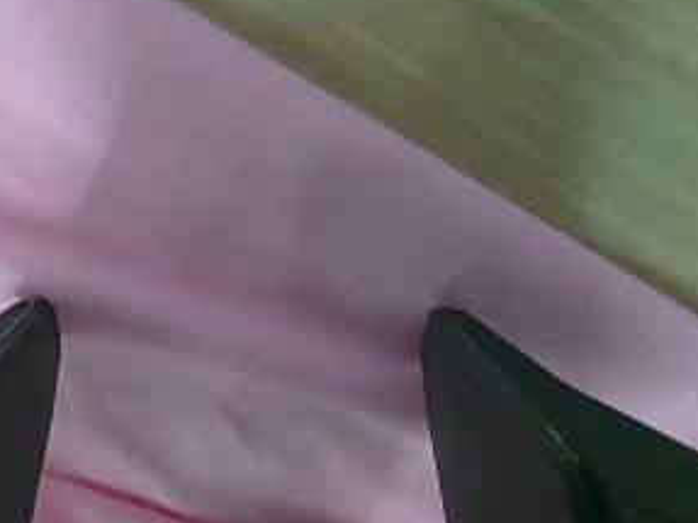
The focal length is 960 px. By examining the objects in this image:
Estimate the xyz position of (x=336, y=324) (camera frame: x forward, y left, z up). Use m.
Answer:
(0.152, 0.002, -0.010)

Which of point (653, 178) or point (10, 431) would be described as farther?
point (653, 178)

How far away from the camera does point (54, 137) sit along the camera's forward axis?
144mm

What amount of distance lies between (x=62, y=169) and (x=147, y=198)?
14mm

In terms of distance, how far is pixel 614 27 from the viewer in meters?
0.139

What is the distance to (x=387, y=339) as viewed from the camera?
15.3cm

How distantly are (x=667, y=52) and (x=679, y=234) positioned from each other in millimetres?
28

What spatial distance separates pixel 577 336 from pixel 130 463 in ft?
0.251

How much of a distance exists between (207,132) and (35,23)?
31 millimetres

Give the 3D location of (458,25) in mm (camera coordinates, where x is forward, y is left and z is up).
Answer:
(139, -16, 34)

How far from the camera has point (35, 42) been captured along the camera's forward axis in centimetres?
13.9

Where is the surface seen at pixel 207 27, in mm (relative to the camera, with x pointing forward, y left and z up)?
(139, 21, 35)

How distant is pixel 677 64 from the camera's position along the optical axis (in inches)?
5.55

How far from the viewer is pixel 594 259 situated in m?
0.150

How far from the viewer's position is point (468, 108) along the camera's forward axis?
14.3cm

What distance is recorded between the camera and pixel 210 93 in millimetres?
141

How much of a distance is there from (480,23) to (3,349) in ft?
0.264

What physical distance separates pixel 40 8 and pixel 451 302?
0.078m

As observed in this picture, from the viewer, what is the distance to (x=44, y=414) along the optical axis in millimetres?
141

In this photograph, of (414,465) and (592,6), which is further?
(414,465)
